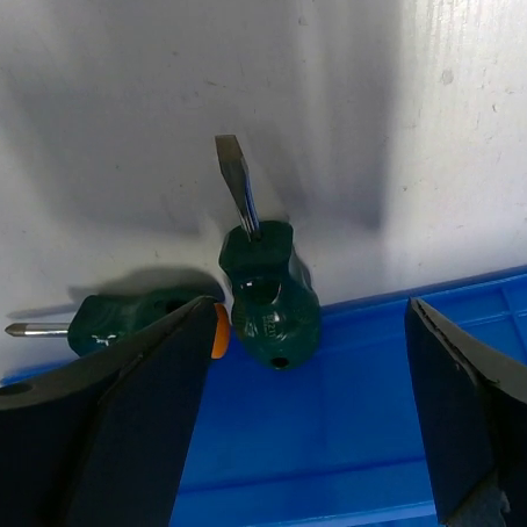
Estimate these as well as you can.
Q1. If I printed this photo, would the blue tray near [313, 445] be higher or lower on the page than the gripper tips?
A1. lower

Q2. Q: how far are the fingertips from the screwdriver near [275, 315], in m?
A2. 0.017 meters

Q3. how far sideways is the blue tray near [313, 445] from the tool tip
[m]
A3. 0.001 meters to the right

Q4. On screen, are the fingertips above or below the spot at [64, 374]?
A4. above

